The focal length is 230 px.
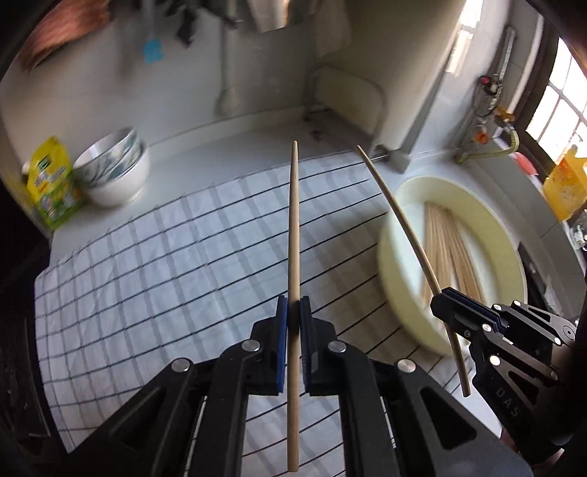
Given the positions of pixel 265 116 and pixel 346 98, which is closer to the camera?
pixel 346 98

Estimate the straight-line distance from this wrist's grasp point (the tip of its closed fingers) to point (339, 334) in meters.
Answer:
0.15

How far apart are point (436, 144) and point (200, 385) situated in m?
0.60

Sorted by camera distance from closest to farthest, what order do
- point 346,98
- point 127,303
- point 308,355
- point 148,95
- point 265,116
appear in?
point 308,355 < point 127,303 < point 148,95 < point 346,98 < point 265,116

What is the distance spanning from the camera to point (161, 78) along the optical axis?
26.3 cm

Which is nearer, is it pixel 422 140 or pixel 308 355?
pixel 308 355

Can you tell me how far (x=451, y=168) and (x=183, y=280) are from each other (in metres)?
0.67

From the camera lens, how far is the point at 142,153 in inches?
11.11

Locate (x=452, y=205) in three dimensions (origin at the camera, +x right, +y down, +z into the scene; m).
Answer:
(0.294, -0.076, 0.335)

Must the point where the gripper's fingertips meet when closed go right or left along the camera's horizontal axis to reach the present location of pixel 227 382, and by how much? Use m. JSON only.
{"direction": "left", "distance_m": 0.020}

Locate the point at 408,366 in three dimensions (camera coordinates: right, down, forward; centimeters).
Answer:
(4.1, 4.2, 6.3)

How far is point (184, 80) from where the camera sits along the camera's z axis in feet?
0.96

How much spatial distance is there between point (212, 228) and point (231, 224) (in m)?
0.03

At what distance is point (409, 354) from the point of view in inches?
9.25

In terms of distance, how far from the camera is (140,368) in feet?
0.64

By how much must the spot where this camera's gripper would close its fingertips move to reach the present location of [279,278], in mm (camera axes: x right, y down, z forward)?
(-16, 5, 148)

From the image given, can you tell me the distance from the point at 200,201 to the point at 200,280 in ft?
0.39

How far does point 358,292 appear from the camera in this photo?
27.7 centimetres

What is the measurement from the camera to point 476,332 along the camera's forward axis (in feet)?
0.31

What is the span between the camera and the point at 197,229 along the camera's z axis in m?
0.30

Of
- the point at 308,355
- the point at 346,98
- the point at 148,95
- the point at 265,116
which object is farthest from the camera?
the point at 265,116

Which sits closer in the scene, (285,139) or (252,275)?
(252,275)

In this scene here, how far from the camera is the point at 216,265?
0.28 meters

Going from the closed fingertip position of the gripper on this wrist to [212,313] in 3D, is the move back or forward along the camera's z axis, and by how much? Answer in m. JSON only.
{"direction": "forward", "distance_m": 0.115}

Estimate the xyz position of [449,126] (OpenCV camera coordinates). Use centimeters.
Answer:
(37.7, -28.9, 38.8)

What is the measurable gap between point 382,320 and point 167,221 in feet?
1.08

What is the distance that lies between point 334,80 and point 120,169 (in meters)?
0.42
